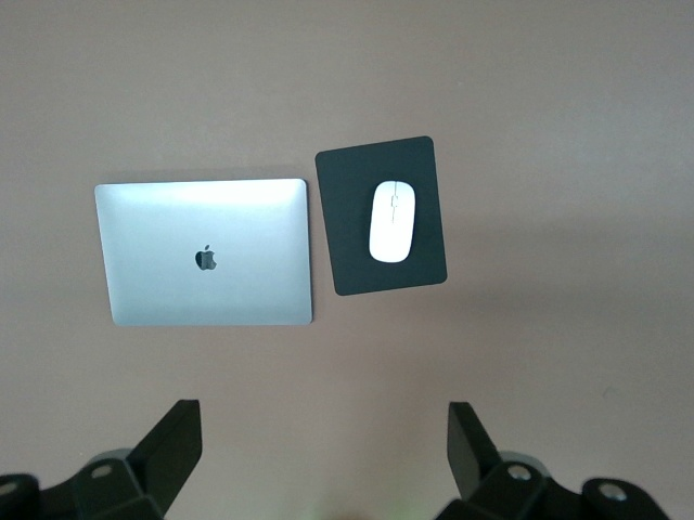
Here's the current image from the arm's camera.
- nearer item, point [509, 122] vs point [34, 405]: point [509, 122]
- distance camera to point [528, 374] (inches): 25.0
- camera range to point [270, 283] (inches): 24.1
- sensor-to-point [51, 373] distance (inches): 26.0
